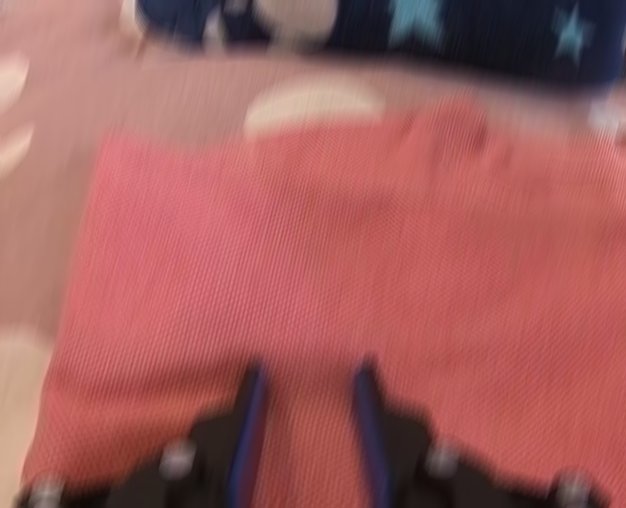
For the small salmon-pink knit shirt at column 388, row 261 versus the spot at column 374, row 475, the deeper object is the small salmon-pink knit shirt at column 388, row 261.
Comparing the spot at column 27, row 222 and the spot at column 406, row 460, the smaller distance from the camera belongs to the spot at column 406, row 460.
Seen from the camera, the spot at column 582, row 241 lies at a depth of 15 centimetres.
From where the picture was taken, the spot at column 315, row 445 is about 10 centimetres away.
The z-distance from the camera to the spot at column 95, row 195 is 14 centimetres.
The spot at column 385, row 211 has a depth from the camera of 15 centimetres.
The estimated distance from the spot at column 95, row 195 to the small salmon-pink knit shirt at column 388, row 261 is 10 centimetres.
